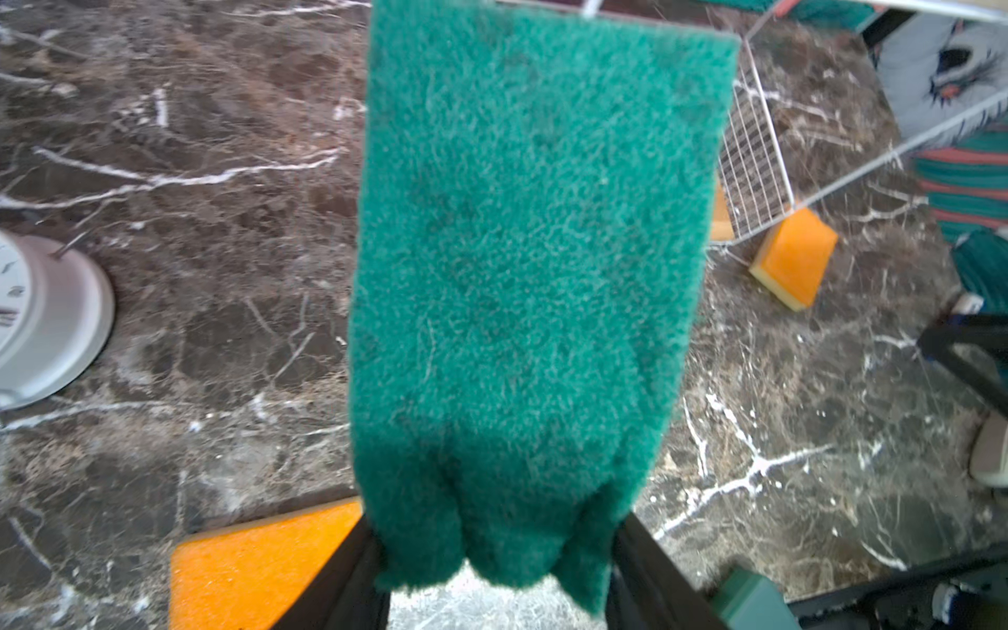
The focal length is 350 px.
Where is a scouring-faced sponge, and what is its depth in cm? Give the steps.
Location: (523, 273)
Opposite edges: (354, 277), (694, 318)
Span in the image = sqrt((694 - 354)^2 + (318 - 277)^2) = 342 px
Real span: about 6.2 cm
Distance = focal length * real span / span in the image = 350 * 6.2 / 342 = 6.3 cm
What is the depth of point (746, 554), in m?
0.334
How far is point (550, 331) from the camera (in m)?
0.065
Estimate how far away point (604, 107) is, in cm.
5.9
